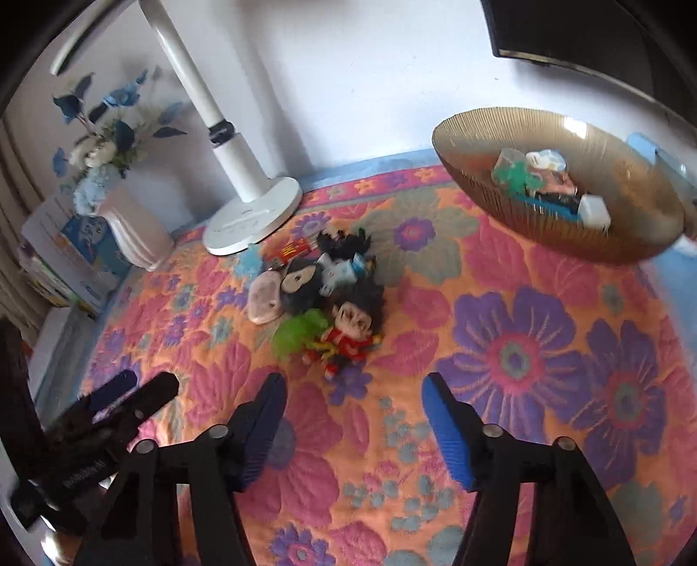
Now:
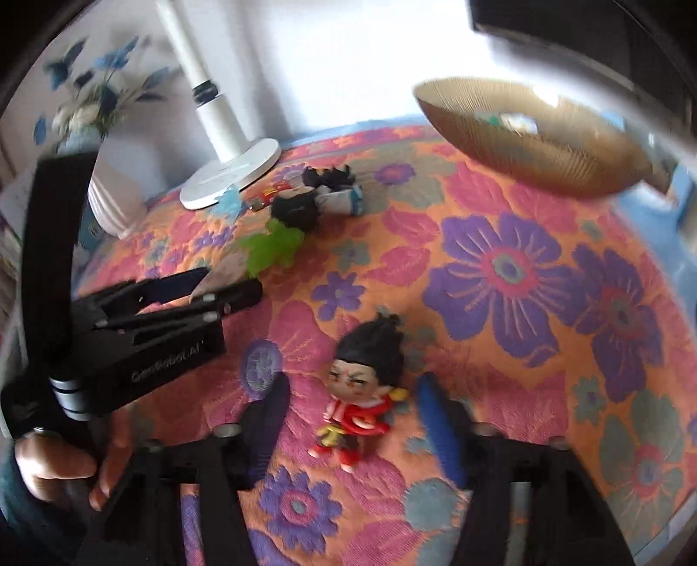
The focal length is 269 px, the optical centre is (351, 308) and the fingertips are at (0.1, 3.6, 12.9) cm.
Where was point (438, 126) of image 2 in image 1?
[457, 181]
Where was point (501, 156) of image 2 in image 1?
[522, 226]
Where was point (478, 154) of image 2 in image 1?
[499, 218]
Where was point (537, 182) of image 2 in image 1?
[559, 247]
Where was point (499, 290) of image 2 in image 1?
[500, 385]
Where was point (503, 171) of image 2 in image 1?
[524, 234]
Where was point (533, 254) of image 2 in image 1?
[545, 340]
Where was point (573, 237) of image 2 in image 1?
[592, 312]
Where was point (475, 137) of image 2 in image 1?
[495, 205]
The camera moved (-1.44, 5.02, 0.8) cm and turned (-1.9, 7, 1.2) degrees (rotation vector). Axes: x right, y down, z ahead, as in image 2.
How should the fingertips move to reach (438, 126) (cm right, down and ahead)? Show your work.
Same point in image 1: (457, 181)
Lens distortion: too large to triangulate
Estimated depth ≈ 19.1 cm
Right of the camera ≈ 7.7 cm
Down from the camera ≈ -16.3 cm
Offset = (right, down, depth) - fingertips = (7.7, -16.3, 19.1) - (0.1, 3.6, 12.9) = (7.6, -19.9, 6.2) cm
Would closing now pinch that exact spot? no
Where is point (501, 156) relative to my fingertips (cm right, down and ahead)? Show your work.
Same point in image 1: (522, 226)
Lens distortion: too large to triangulate
Estimated depth ≈ 15.4 cm
Right of the camera ≈ 11.2 cm
Down from the camera ≈ -11.4 cm
Offset = (right, down, depth) - fingertips = (11.2, -11.4, 15.4) - (0.1, 3.6, 12.9) = (11.1, -15.0, 2.5) cm
Would closing now pinch that exact spot? no
